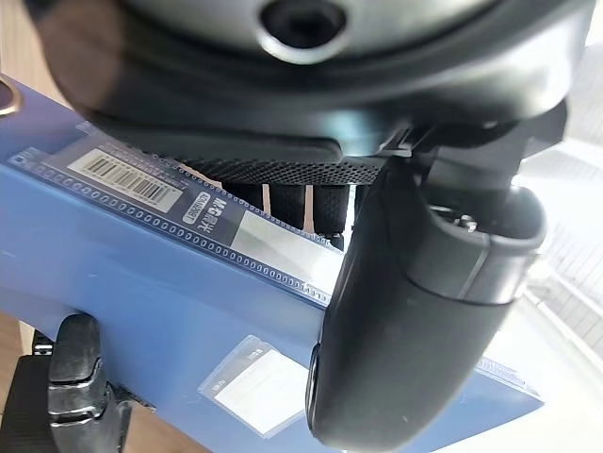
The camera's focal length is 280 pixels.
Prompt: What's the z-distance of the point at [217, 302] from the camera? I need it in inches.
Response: Close to 4.3 in.

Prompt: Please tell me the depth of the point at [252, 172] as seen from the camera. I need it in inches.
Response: Depth: 3.7 in.

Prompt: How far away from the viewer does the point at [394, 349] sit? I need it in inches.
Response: Maybe 2.5 in.

